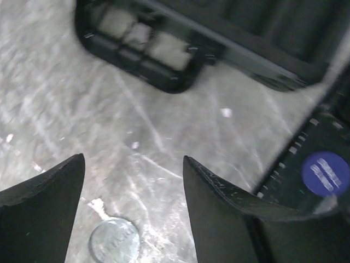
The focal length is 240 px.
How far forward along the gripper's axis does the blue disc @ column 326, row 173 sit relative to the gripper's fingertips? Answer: The approach-axis offset between the TCP and the blue disc @ column 326, row 173 is 4.7 cm.
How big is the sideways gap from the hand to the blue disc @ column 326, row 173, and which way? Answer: The lateral move that lines the hand up with the blue disc @ column 326, row 173 is 20.5 cm right.
